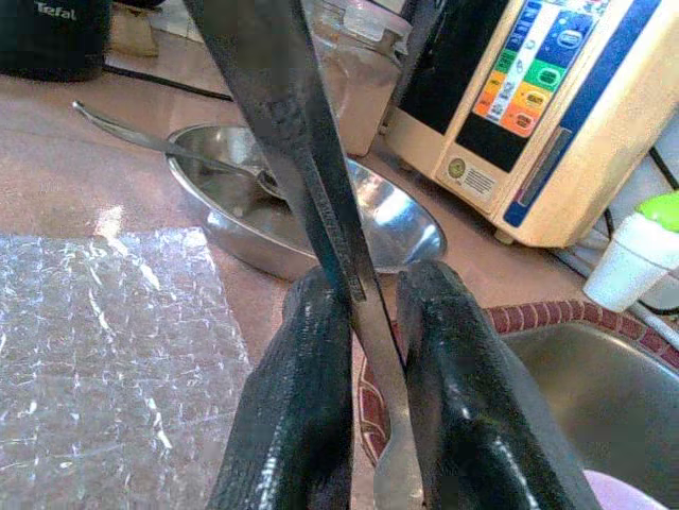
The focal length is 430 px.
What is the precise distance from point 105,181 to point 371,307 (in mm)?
220

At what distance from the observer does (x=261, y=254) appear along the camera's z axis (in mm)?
211

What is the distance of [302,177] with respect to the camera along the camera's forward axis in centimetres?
6.4

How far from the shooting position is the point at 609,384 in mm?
361

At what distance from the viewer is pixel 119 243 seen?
0.199 meters

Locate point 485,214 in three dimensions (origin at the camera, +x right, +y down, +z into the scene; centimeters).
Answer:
(13.6, -3.2, 39.7)

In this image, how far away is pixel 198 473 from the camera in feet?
0.403

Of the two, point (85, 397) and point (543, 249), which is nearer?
point (85, 397)

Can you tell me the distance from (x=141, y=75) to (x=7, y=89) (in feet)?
0.503

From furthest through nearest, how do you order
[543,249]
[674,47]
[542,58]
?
1. [543,249]
2. [542,58]
3. [674,47]

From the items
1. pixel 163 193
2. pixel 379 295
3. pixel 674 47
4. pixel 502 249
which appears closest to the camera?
pixel 379 295

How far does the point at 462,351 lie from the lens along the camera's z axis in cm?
6.4

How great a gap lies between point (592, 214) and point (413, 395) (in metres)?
0.410

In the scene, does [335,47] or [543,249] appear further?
[543,249]

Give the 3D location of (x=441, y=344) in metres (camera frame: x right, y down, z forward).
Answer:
(0.016, 0.015, 0.066)

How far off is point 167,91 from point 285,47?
0.441m

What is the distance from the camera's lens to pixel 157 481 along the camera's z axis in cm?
11.7

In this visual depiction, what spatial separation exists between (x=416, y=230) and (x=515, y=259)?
15.4 cm

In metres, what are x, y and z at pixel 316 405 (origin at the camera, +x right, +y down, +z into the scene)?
(-0.003, 0.022, 0.059)

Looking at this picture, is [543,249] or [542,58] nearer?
[542,58]

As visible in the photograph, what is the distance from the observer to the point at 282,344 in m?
0.069

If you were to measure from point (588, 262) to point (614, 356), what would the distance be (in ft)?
0.389

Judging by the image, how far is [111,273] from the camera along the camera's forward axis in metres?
0.180
